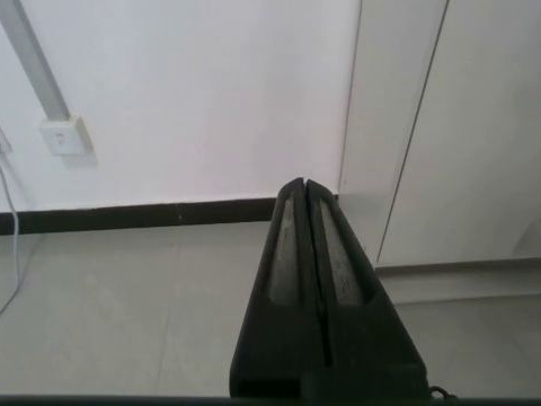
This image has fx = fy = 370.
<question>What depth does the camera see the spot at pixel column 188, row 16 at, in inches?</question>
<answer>26.3 in</answer>
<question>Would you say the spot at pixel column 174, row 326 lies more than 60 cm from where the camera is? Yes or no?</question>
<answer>Yes</answer>
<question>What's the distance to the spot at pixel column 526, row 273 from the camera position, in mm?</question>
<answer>855 mm</answer>
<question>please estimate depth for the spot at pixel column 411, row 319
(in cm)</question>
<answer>79.5 cm</answer>
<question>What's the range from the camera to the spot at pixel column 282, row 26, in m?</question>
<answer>0.690 m</answer>
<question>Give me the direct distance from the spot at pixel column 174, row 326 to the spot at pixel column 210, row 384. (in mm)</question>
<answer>147 mm</answer>
